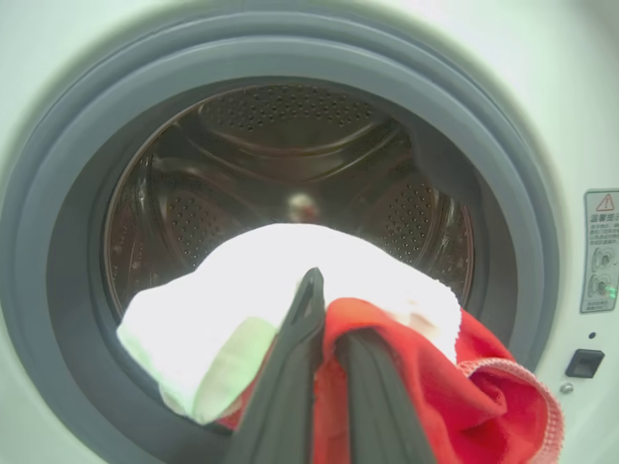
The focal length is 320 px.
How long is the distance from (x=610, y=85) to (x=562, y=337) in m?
0.149

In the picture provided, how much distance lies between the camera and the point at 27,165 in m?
0.151

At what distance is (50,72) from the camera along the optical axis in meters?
0.136

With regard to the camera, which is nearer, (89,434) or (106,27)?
(106,27)

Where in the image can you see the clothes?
[304, 264]

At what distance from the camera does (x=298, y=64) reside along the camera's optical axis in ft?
0.443

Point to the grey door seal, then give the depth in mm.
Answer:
(31, 213), 158 mm

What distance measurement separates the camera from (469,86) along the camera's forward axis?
135 mm

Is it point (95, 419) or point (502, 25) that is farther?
point (95, 419)

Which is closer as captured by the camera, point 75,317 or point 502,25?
point 502,25

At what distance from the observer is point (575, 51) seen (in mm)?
129

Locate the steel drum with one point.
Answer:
[276, 147]

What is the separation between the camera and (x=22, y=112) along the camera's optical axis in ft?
0.467

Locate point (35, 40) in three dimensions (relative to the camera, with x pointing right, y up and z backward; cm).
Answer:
(-11.7, 8.2, -13.2)

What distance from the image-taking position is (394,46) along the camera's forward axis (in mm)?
130

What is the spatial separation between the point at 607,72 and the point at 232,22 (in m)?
0.172

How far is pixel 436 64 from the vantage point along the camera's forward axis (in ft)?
0.433

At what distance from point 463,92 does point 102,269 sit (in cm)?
25.3

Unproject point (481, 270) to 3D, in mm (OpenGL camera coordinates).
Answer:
(121, -27, -215)

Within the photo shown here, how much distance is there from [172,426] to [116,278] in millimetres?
127
